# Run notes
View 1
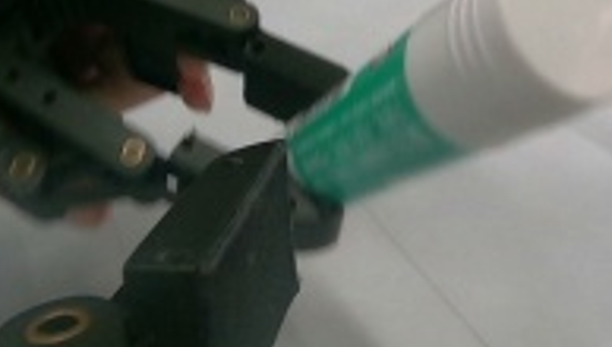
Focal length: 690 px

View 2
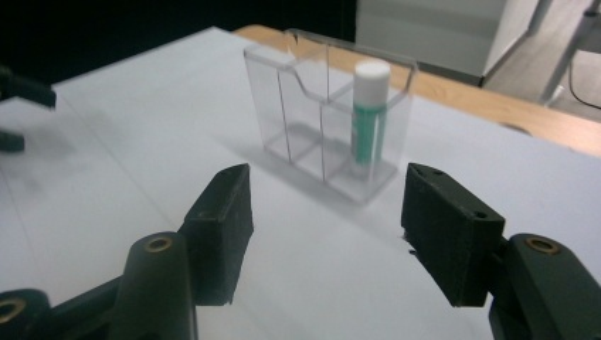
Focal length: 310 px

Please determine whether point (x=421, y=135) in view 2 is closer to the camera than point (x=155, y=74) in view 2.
yes
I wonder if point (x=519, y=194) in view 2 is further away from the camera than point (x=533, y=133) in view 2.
no
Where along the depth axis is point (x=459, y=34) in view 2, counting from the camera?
Estimated at 138.9 cm.
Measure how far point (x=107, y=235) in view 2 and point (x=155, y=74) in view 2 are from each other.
Looks like 30.6 cm.
